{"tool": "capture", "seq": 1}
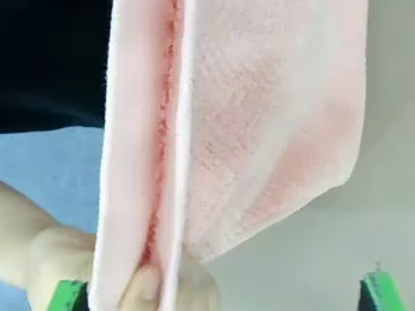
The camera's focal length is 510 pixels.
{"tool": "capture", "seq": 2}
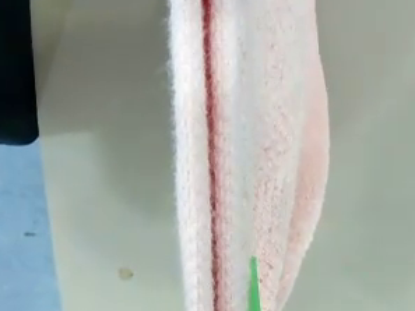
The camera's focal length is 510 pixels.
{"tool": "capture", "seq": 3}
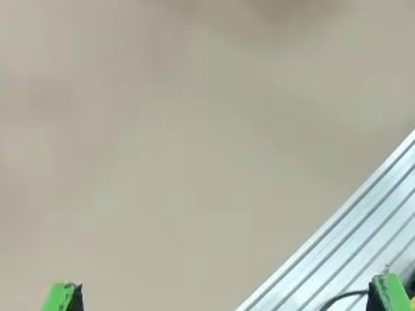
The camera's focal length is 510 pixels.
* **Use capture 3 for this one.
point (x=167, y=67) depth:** 61.0 cm.
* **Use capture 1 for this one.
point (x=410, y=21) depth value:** 55.0 cm.
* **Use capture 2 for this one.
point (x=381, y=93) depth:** 49.0 cm.
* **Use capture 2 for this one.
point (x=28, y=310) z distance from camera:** 182.0 cm.
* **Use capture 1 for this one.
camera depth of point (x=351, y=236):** 61.0 cm.
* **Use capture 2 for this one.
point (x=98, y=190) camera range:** 59.9 cm.
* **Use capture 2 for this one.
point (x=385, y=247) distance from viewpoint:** 52.6 cm.
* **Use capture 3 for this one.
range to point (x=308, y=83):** 64.1 cm.
